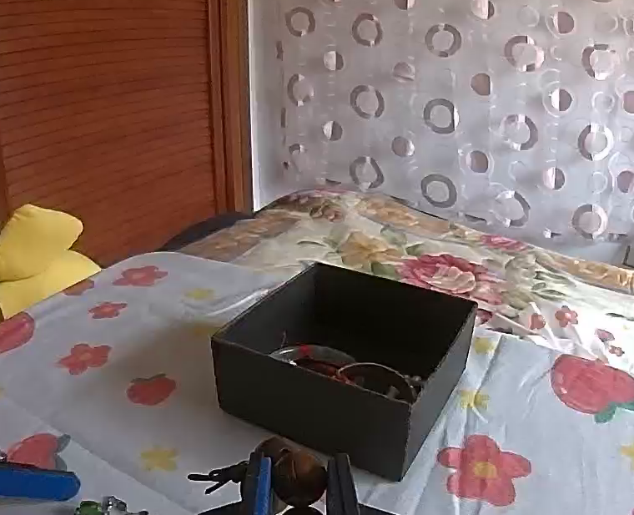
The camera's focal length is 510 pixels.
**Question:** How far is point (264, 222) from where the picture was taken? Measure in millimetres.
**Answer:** 1373

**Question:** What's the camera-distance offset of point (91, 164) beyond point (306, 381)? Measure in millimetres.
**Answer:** 776

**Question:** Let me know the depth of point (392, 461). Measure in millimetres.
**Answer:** 256

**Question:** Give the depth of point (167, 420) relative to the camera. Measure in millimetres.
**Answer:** 307

